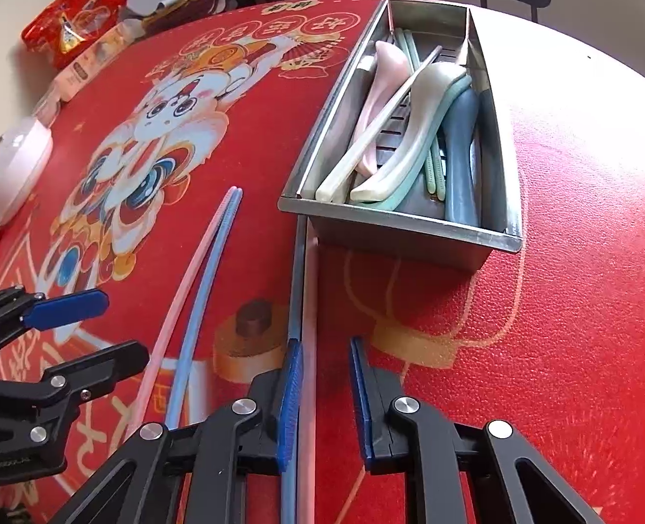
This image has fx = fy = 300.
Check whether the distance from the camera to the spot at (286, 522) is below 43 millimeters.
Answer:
no
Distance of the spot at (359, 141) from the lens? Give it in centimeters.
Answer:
14.9 centimeters
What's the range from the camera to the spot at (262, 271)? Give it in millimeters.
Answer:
157 millimeters
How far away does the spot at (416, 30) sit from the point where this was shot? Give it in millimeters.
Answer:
239 millimeters
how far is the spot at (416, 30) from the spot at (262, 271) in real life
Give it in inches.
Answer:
11.6 inches
